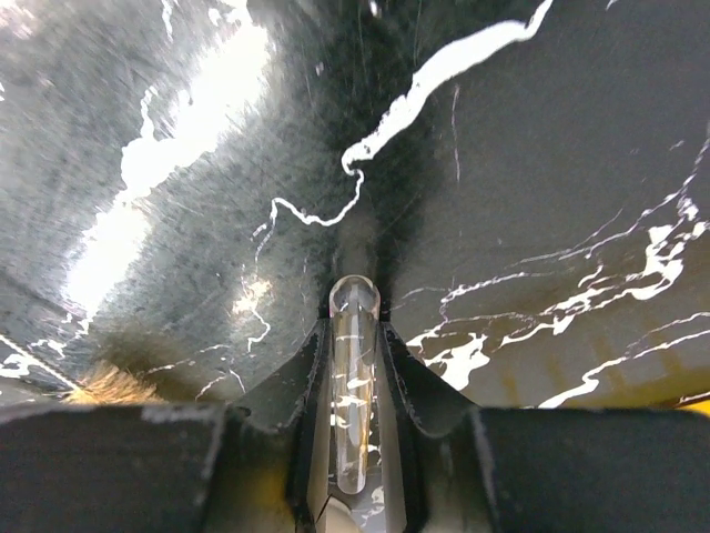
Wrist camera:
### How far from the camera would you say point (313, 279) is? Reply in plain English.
Point (313, 279) lies at roughly 13.5cm from the camera.

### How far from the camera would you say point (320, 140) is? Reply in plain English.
Point (320, 140) lies at roughly 10.3cm from the camera.

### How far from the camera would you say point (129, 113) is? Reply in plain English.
Point (129, 113) lies at roughly 9.8cm from the camera.

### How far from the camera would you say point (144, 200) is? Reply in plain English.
Point (144, 200) lies at roughly 11.5cm from the camera.

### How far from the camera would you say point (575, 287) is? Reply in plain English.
Point (575, 287) lies at roughly 13.8cm from the camera.

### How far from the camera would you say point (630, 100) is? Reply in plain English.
Point (630, 100) lies at roughly 9.6cm from the camera.

